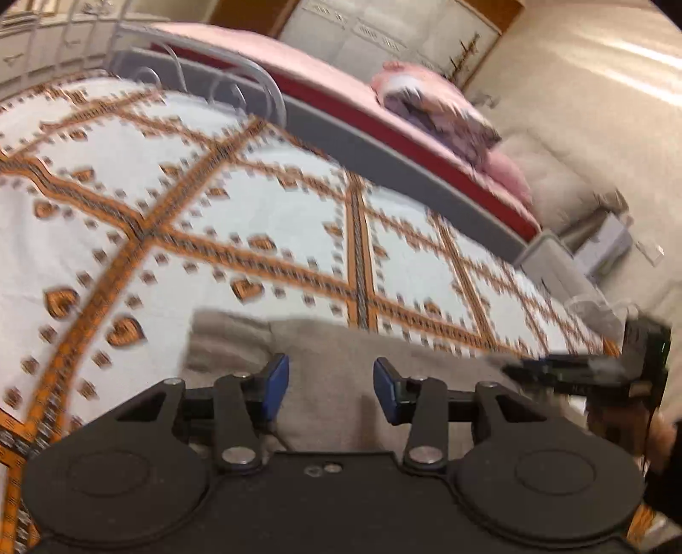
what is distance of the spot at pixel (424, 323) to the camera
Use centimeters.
Roughly 32.1cm from the viewpoint.
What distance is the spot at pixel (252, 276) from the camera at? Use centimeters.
About 24.5cm.
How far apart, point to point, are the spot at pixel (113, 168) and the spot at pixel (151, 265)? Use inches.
About 5.3in.
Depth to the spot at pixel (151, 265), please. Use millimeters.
207mm, roughly.
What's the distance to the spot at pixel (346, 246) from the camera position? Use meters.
Somewhere near 0.343m.
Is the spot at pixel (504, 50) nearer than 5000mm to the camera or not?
Yes
